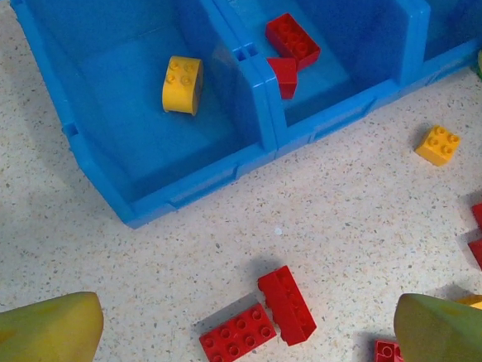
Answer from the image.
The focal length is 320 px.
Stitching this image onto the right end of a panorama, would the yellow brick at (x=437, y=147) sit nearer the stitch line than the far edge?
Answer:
no
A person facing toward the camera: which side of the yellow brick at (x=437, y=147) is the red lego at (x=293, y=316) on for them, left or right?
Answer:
right
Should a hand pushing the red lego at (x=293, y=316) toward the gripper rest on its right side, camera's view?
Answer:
yes
